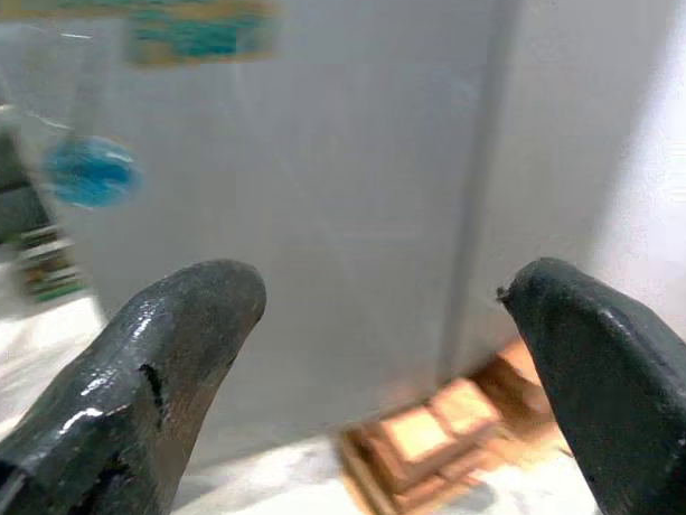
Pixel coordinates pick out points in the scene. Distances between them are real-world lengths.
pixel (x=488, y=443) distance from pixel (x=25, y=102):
83cm.
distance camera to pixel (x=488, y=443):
81cm.
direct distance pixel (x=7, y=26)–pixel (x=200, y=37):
12cm.
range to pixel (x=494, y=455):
84cm.
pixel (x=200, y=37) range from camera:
35cm.
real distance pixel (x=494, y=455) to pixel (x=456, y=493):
10cm.
